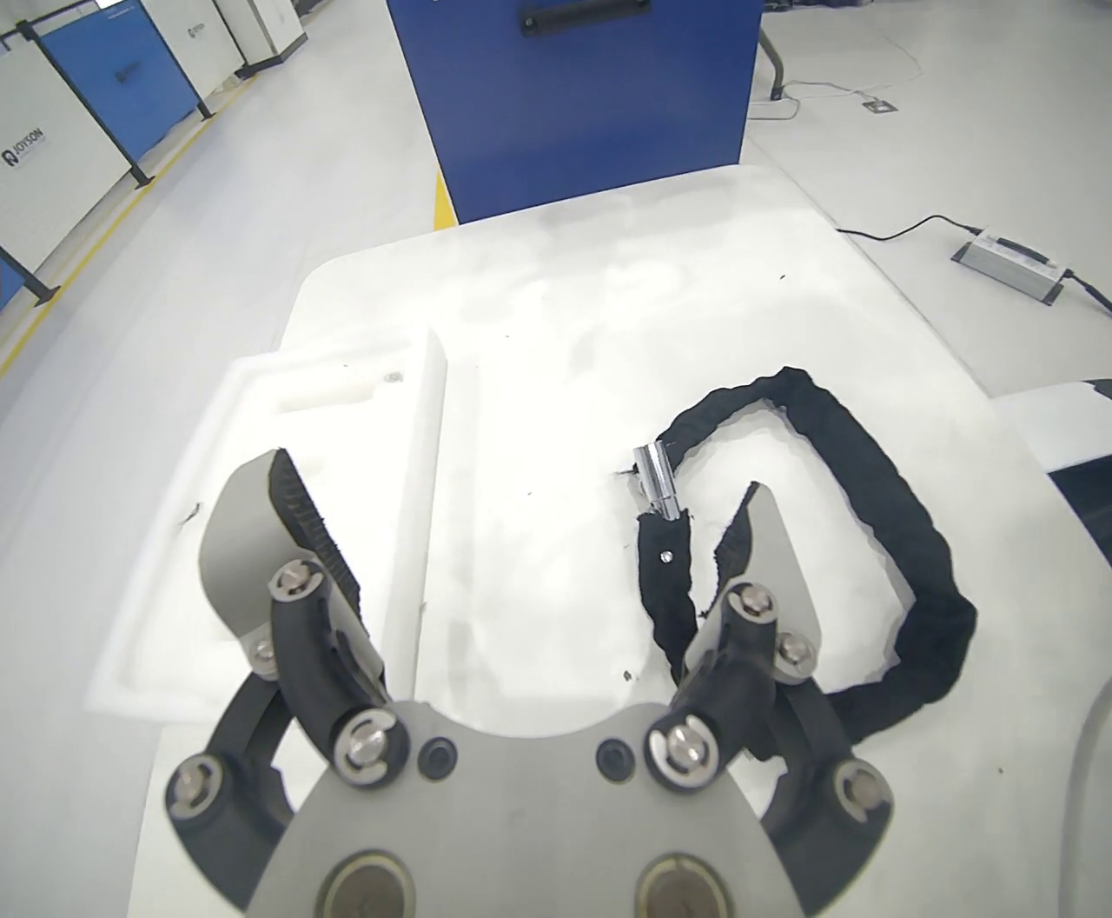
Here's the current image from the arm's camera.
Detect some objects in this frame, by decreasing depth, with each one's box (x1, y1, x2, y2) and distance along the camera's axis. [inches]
blue partition panel: [388, 0, 764, 223], 18.8 in
white foam tray: [88, 329, 447, 723], 12.7 in

